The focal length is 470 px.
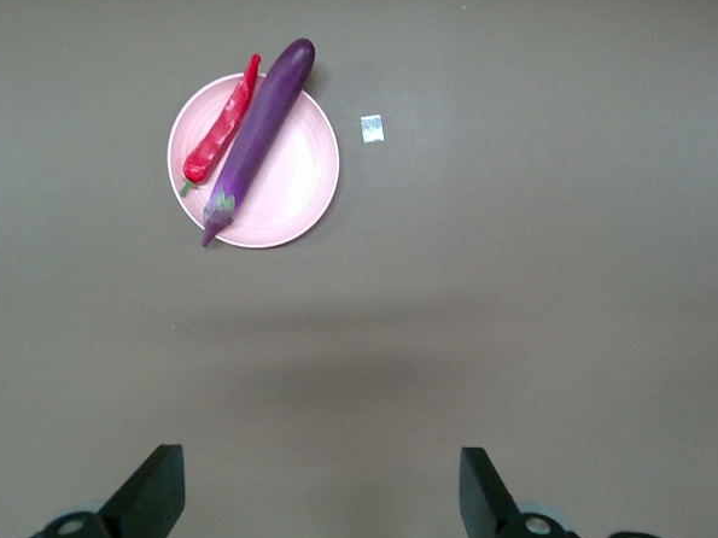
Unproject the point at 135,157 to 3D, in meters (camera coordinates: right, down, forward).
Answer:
(-0.271, -0.135, 0.564)

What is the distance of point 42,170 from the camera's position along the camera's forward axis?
56.3 cm

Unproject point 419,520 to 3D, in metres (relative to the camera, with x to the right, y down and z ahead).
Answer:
(0.083, 0.348, 0.637)

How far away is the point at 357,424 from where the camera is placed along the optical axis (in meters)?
0.615

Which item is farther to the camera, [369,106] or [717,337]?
[717,337]

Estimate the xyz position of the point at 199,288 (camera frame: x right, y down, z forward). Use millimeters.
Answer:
(-201, 25, 587)

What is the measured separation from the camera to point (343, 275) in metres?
0.589

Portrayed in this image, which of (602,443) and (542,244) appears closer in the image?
(542,244)

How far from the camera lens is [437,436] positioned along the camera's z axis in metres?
0.621

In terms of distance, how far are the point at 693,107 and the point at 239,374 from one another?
2.146 ft

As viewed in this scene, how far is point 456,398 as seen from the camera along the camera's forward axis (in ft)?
2.015

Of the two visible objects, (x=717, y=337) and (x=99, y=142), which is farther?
(x=717, y=337)

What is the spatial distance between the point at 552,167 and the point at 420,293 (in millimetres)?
224

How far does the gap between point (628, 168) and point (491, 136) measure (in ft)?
0.576

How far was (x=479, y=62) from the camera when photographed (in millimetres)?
560

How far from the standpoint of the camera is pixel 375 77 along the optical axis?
1.837 feet

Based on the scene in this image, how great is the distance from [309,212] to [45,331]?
374 millimetres

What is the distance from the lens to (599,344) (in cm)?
61.0

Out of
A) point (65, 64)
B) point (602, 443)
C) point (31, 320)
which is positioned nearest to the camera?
point (65, 64)

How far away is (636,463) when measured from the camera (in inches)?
24.94

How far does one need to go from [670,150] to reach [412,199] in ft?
1.065

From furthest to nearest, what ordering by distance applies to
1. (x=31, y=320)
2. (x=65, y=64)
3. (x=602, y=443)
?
(x=602, y=443)
(x=31, y=320)
(x=65, y=64)

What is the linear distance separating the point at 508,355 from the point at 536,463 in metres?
0.161
